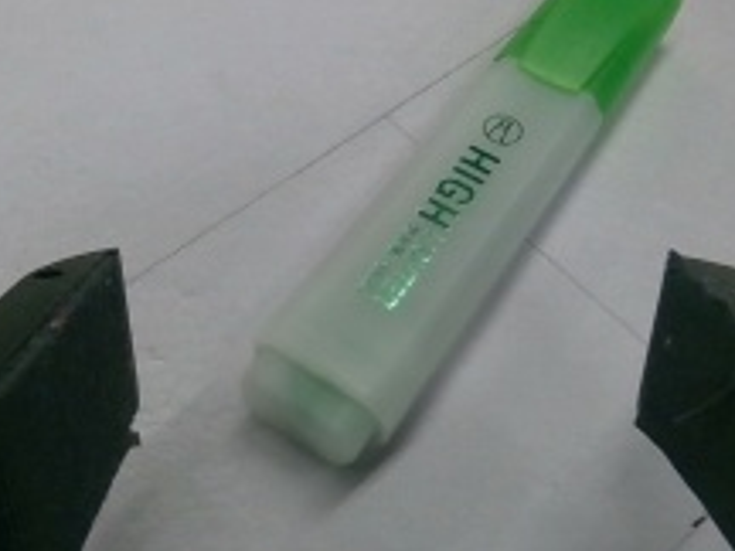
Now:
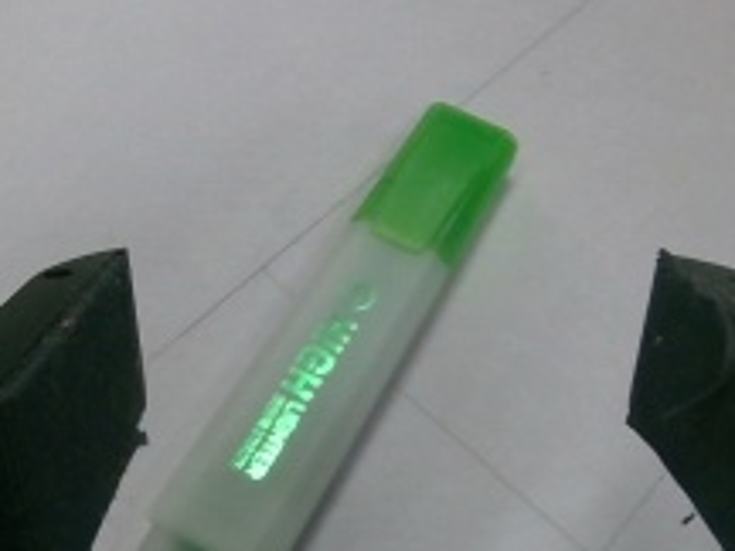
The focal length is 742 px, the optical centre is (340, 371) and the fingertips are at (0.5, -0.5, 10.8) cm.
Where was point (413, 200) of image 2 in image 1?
[565, 42]
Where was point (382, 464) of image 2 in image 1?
[518, 325]
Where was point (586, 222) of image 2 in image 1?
out of view
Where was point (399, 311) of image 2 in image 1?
[552, 150]
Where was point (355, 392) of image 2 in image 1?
[498, 232]
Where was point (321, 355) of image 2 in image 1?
[463, 186]
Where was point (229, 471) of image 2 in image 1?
[358, 295]
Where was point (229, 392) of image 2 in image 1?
[354, 222]
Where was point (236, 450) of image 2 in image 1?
[366, 273]
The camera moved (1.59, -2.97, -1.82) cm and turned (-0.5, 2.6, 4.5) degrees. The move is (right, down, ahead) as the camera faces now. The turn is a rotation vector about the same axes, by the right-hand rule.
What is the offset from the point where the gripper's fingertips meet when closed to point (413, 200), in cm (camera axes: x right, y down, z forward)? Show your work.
Same point in image 1: (565, 42)
Lens distortion: small
With the camera's turn undone = (565, 42) rotated by (0.5, -2.6, -4.5) degrees = (503, 23)
Parallax in y = 23 - 200 = -177 px
Pixels from centre = 23 - 371 = -348 px
Depth = (focal length * move down - pixels from centre * move ahead) / parallax = (742 * (-2.97) - (-348) * (-1.82)) / (-177) = (-2203.74 - 633.36) / (-177) = -2837.1 / (-177) = 16.0 cm
Right of the camera = (x - centre x) * depth / focal length = (413 - 340) * 16.0 / 742 = 1.6 cm
Down from the camera = (y - centre y) * depth / focal length = (200 - 371) * 16.0 / 742 = -3.7 cm
Offset = (right, down, depth) - fingertips = (1.6, -3.7, 16.0) - (0.5, -0.5, 10.8) = (1.1, -3.2, 5.2) cm
Would the fingertips close on that exact spot? no
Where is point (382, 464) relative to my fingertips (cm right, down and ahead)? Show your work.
Same point in image 1: (518, 325)
Lens distortion: small
With the camera's turn undone = (518, 325) rotated by (0.5, -2.6, -4.5) degrees = (479, 307)
Parallax in y = 307 - 464 = -157 px
Pixels from centre = 307 - 371 = -64 px
Depth = (focal length * move down - pixels from centre * move ahead) / parallax = (742 * (-2.97) - (-64) * (-1.82)) / (-157) = (-2203.74 - 116.48) / (-157) = -2320.22 / (-157) = 14.8 cm
Right of the camera = (x - centre x) * depth / focal length = (382 - 340) * 14.8 / 742 = 0.8 cm
Down from the camera = (y - centre y) * depth / focal length = (464 - 371) * 14.8 / 742 = 1.9 cm
Offset = (right, down, depth) - fingertips = (0.8, 1.9, 14.8) - (0.5, -0.5, 10.8) = (0.3, 2.4, 4.0) cm
Would the fingertips close on that exact spot? no
